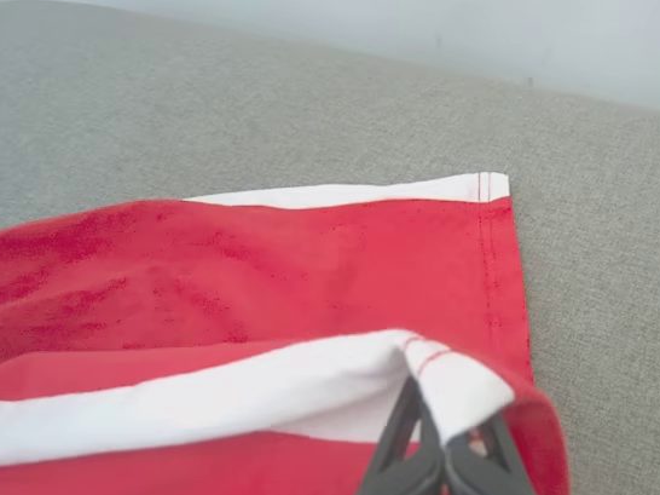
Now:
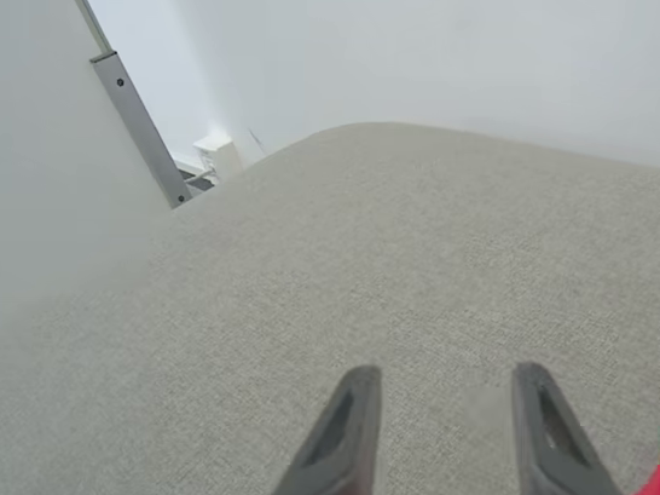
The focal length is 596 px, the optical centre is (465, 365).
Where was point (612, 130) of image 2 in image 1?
[254, 0]
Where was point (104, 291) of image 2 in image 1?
out of view
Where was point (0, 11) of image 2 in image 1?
out of view
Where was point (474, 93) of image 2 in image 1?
out of view
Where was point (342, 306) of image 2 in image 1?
out of view
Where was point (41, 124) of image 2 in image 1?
out of view
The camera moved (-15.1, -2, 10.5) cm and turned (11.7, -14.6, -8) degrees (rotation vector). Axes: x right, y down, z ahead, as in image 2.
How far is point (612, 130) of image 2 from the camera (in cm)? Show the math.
Same point in image 1: (254, 0)
Lens distortion: small
Without the rotation = (254, 0) rotated by (-11.7, 14.6, 8) degrees = (463, 150)
Disparity in x = 463 − 612 = -149 px
Pixels from centre = 463 − 465 = -2 px
Depth = (focal length × move right − pixels from centre × move ahead) / disparity = (596 × (-15.1) − (-2) × 10.5) / (-149) = (-8999.6 − (-21)) / (-149) = -8978.6 / (-149) = 60.3 cm
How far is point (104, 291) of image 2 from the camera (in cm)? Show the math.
Same point in image 1: out of view, so can't triangulate
Estimated depth ≈ 43.2 cm
